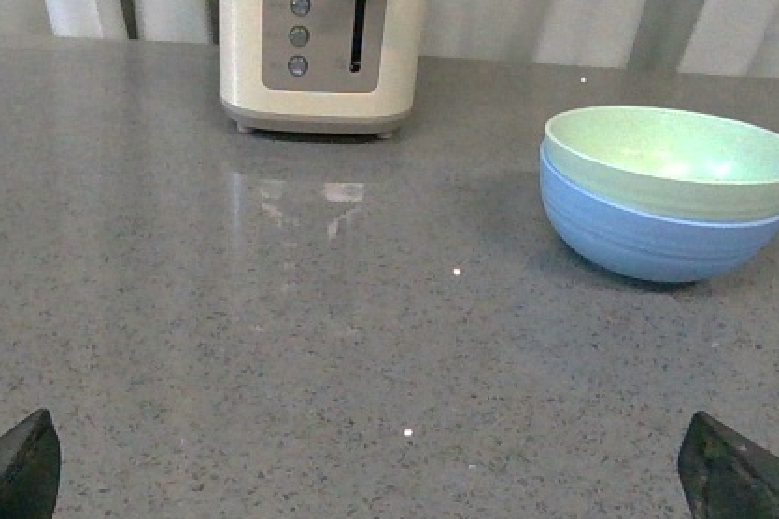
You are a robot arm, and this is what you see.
Along the tool axis, the blue bowl seen at (636, 243) sits beyond the tool tip by 26 cm.
The TCP must translate sideways to align with the green bowl seen at (649, 178), by 17 cm right.
Ignoring sideways offset, the green bowl seen at (649, 178) is ahead of the fingertips along the gripper's pointing direction by 26 cm.
